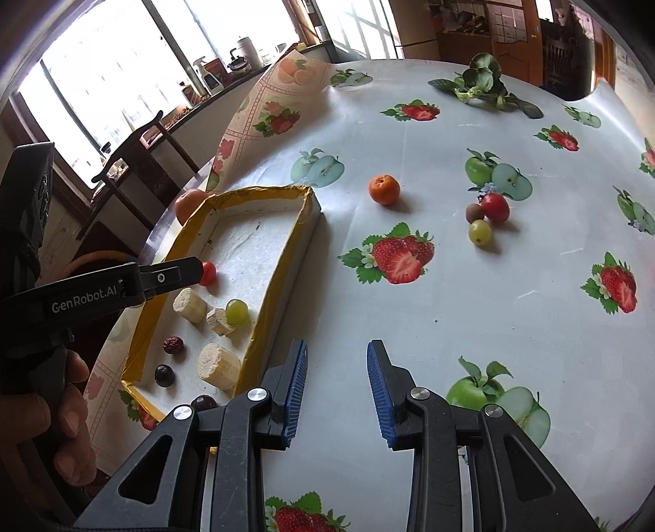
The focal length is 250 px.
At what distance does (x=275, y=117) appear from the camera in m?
0.418

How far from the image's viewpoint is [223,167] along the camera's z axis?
0.416 m

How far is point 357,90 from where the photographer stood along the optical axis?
379 mm

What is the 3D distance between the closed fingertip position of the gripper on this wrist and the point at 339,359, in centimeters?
8.1

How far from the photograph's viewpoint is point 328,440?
168 mm

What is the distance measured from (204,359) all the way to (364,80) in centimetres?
54.6

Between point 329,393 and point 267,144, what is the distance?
0.431 m

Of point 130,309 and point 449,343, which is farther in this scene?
point 130,309

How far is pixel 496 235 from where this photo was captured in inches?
8.48

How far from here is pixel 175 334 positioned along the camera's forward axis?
10.84 inches

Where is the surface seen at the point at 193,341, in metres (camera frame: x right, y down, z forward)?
(-0.167, 0.071, 0.260)

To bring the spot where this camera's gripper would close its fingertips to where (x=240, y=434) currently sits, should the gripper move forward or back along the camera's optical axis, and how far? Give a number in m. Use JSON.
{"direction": "back", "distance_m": 0.070}

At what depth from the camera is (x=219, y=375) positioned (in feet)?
0.654

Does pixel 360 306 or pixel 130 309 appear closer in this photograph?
pixel 360 306

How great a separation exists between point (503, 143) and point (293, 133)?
0.349 m

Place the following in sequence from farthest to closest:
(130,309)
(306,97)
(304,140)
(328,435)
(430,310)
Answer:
(306,97) → (304,140) → (130,309) → (430,310) → (328,435)

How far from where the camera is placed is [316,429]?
0.176m

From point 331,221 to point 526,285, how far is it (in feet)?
0.727

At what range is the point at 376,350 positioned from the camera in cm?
10.8

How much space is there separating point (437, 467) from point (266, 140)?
50.8cm

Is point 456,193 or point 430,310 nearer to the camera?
point 430,310

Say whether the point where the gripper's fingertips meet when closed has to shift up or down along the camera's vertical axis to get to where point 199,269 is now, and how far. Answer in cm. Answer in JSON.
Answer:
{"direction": "up", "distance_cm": 4.4}

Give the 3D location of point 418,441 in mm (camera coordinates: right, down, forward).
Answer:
(26, 50, 64)

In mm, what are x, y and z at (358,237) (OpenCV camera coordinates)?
(26, -47, 268)

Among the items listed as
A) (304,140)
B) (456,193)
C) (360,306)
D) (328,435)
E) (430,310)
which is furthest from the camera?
(304,140)

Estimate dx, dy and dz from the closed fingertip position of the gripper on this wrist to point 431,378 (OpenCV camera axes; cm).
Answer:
(7.3, 3.7, 4.2)

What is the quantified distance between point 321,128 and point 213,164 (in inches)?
8.38
